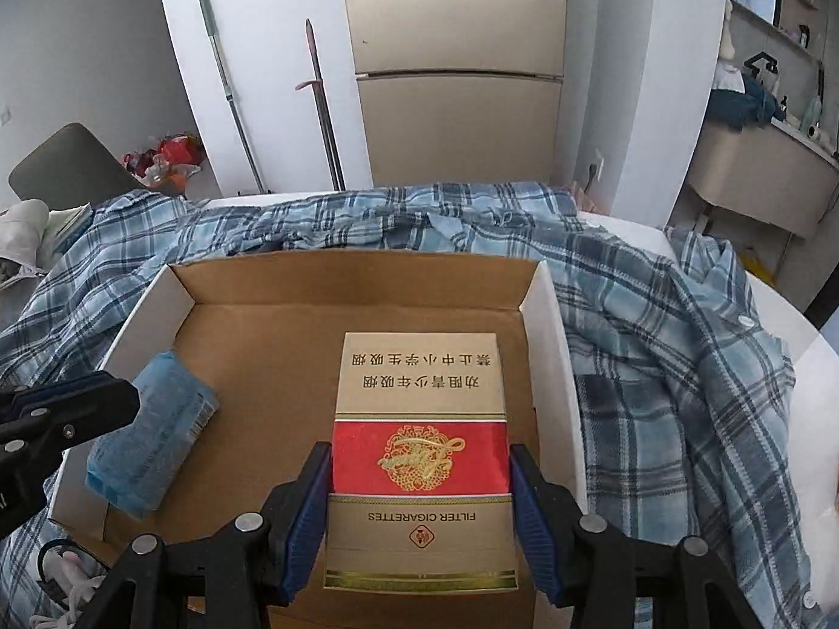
> Once the photo is flipped left to right, which side of the frame holds the blue plaid cloth at (681, 381), right or left?
left
> Does dragging the blue plaid cloth at (681, 381) leftward take it away from the middle of the image?
no
